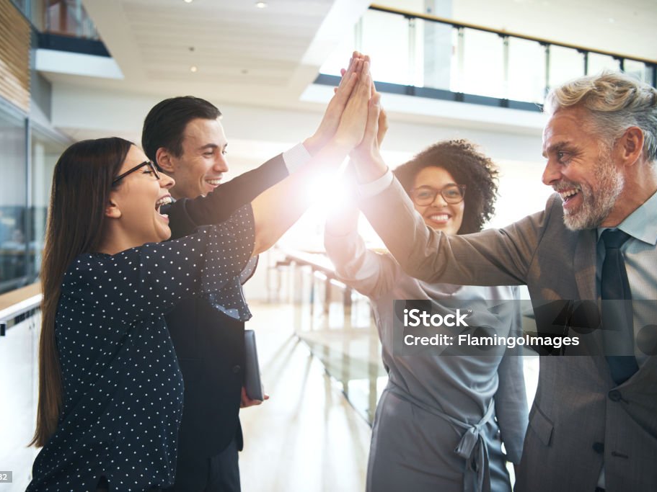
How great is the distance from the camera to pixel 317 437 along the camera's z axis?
3397mm

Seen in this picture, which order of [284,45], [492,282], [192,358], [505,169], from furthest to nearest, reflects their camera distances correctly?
[505,169] → [284,45] → [492,282] → [192,358]

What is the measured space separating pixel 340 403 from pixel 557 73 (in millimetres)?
7332

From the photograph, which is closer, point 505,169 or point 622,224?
point 622,224

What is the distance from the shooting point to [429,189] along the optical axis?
5.45ft

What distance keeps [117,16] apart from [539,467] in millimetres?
4877

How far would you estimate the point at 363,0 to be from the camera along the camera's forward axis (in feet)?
12.9

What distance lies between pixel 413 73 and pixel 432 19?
41.7 inches

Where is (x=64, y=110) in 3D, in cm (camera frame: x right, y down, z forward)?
(-387, -199, 646)

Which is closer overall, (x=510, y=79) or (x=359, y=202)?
(x=359, y=202)

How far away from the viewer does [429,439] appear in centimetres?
133

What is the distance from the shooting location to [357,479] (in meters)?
2.84

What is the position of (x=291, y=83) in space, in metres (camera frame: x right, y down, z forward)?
(-0.51, -2.24, 6.12)

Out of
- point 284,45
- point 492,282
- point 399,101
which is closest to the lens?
point 492,282

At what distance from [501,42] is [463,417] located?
810cm

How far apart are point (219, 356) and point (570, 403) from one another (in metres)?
0.89

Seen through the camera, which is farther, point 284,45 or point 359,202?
point 284,45

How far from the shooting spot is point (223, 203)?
1.09m

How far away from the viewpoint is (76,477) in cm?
91

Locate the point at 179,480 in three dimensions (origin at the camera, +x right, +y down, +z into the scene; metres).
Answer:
(-0.37, 0.59, 1.11)

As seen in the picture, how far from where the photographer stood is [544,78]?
8.08 metres

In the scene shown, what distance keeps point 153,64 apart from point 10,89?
1600 mm

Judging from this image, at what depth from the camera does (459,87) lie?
7.59 metres
